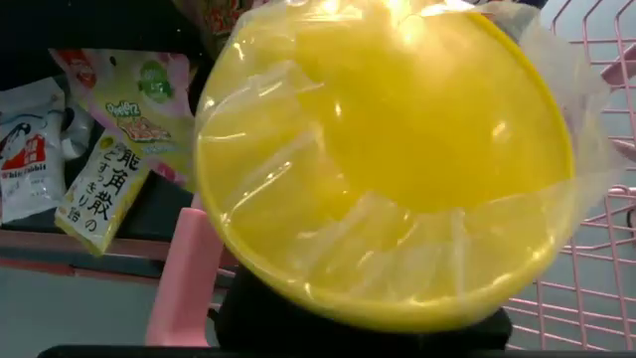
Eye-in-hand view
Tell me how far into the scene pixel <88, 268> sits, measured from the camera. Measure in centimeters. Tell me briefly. The camera is separated from pixel <88, 268> by 96.7 centimeters.
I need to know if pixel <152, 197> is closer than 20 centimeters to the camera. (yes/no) no
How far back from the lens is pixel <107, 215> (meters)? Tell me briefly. The camera is separated from pixel <107, 215> by 0.433 meters.
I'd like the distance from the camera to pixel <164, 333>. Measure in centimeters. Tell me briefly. Measured from the camera, pixel <164, 333> is 14.3 centimeters away.
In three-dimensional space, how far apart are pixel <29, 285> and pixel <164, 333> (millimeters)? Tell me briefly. The estimated distance from pixel <164, 333> to pixel <29, 285> is 1307 millimeters.
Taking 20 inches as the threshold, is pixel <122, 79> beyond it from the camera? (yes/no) no
